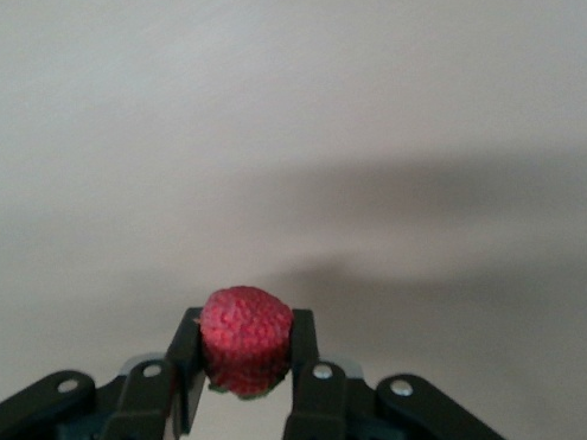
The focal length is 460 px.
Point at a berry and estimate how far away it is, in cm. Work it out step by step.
Pixel: (246, 324)
Endpoints: (246, 286), (246, 397)
Size in pixels = 397 - 286 = 111 px
Real size ~ 3.2 cm
Distance = focal length * real size / size in pixels = 460 * 3.2 / 111 = 13.3 cm
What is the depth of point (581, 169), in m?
0.20
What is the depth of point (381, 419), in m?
0.11
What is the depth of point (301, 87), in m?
0.21
